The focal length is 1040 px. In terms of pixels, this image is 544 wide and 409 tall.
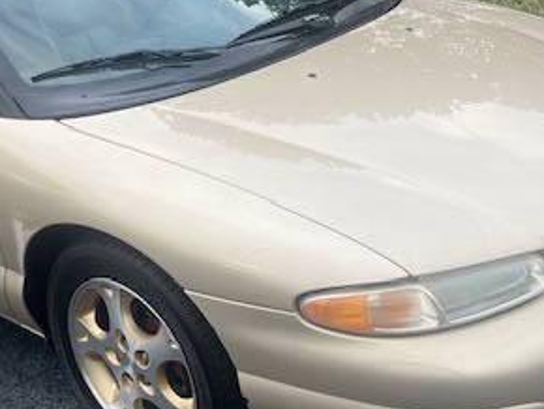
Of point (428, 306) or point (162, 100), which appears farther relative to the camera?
point (162, 100)

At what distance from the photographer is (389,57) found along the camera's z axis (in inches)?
122

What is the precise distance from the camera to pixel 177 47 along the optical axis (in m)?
3.08

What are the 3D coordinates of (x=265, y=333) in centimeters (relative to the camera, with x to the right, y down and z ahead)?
(-1, 28, 234)

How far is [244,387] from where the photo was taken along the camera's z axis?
2.45 metres

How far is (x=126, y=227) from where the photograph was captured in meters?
2.51

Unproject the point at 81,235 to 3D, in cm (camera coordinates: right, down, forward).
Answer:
(-49, 8, 269)

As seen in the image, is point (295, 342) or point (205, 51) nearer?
point (295, 342)

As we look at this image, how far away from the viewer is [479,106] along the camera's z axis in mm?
2782

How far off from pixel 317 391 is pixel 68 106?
41.6 inches

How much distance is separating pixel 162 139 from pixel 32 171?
0.36 metres

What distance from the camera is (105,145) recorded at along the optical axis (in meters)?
2.66

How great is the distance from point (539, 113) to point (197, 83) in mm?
941

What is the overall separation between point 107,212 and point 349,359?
0.71m

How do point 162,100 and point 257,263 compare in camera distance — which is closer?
point 257,263

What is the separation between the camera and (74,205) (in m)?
2.62

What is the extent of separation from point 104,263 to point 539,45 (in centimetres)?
160

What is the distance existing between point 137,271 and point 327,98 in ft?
2.35

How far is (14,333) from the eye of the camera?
144 inches

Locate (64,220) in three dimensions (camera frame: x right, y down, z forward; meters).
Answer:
(-0.53, 0.04, 2.66)

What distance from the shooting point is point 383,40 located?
3.24 m
